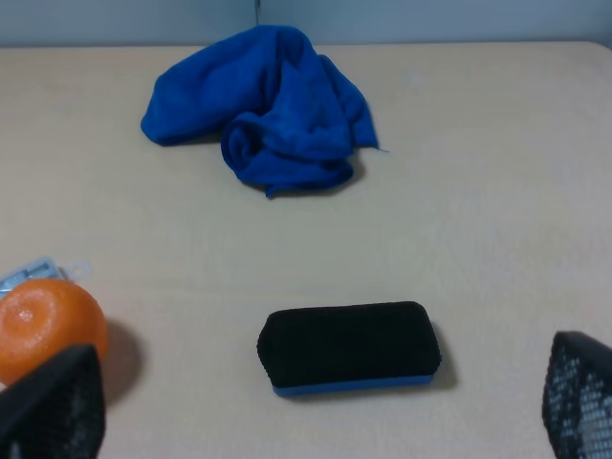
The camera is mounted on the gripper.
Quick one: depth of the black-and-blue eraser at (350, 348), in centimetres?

39.1 cm

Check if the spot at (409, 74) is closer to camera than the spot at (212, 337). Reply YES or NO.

NO

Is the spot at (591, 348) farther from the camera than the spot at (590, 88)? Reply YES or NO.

NO

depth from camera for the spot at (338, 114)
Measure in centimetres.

54.8 cm

